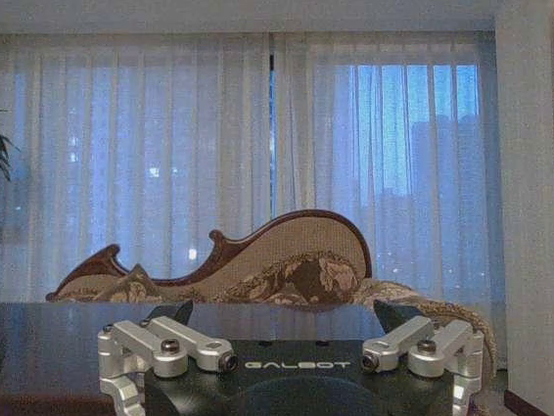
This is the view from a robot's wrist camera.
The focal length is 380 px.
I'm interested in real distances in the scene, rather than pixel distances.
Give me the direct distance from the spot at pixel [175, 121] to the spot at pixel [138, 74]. roughly 1.4 feet
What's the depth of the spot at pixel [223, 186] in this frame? roughly 8.8 feet
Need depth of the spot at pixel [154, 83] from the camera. roughly 8.9 feet
